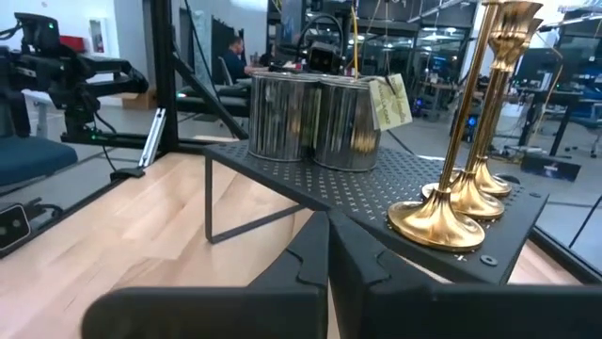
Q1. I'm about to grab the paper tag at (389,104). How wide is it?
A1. About 3.7 centimetres

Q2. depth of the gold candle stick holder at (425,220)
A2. About 20.7 centimetres

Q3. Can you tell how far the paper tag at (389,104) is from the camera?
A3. About 30.7 centimetres

